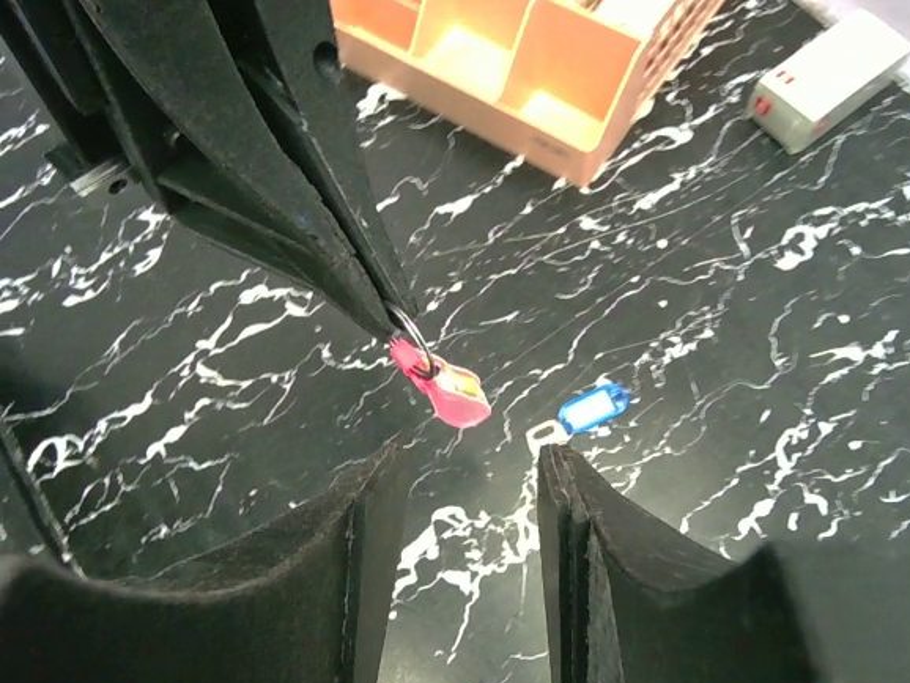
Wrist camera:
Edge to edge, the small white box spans 61 millimetres.
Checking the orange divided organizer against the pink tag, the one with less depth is the pink tag.
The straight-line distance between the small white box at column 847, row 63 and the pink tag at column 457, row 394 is 445 millimetres.
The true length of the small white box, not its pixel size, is 122 millimetres.
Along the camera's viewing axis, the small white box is 461 millimetres out.
